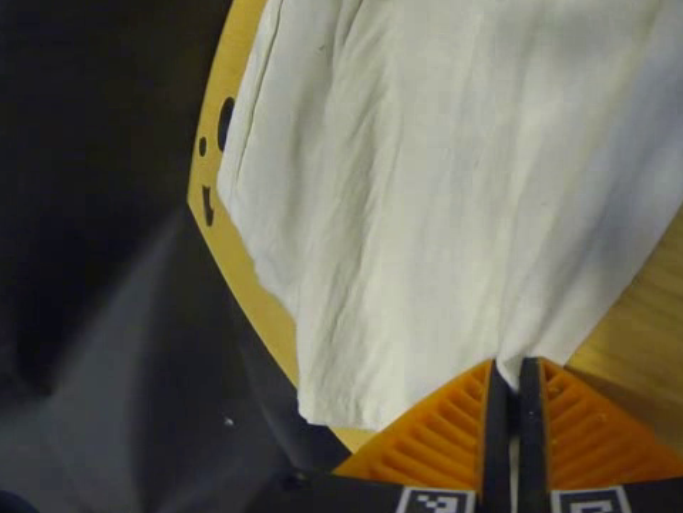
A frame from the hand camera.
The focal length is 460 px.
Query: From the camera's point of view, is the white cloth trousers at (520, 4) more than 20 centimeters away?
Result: No
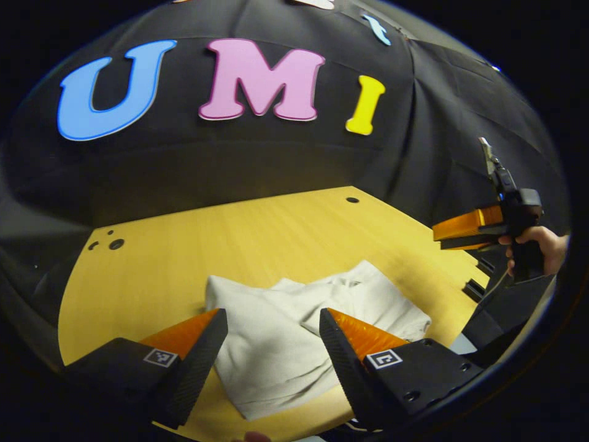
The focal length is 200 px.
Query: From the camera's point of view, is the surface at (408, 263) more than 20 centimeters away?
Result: Yes
